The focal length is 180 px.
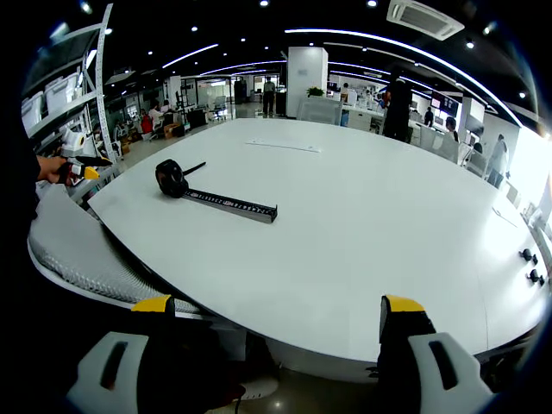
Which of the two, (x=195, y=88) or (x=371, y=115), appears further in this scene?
(x=195, y=88)

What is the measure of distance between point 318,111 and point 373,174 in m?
1.387

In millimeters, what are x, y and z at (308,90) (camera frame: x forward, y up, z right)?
(3067, 2482, 602)

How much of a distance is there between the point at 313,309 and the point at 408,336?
0.556 ft

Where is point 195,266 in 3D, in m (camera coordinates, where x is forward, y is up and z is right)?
(0.244, -0.080, -0.124)

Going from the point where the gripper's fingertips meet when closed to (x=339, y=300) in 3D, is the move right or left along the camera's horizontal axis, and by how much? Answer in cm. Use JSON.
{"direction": "right", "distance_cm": 7.3}

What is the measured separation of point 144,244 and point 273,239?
245 mm

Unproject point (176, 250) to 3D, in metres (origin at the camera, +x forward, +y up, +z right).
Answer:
(0.267, -0.062, -0.171)

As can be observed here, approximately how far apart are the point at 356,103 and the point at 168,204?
561.5 cm

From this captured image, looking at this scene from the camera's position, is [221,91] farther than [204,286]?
Yes

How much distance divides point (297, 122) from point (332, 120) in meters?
0.670

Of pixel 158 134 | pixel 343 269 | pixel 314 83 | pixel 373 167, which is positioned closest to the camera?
pixel 343 269

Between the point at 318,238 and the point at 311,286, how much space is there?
0.296ft

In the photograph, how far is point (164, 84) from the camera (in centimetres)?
415.2

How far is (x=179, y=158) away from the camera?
60.4cm

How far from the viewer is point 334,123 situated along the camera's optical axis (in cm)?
152.5

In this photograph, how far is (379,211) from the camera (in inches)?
13.67

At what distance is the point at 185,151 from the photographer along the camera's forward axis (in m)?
0.666

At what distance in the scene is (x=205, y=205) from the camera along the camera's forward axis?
362 mm

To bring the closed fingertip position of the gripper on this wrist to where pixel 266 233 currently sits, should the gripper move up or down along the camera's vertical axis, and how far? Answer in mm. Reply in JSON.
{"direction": "up", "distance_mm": 29}

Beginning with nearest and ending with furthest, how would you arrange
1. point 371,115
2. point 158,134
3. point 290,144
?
point 290,144, point 371,115, point 158,134

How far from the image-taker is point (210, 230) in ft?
1.000

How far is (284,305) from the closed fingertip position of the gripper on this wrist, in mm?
93

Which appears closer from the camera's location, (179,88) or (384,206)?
(384,206)

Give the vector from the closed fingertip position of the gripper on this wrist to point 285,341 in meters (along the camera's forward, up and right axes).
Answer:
(0.041, -0.080, 0.003)

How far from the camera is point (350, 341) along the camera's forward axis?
6.31 inches

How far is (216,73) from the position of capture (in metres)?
4.952
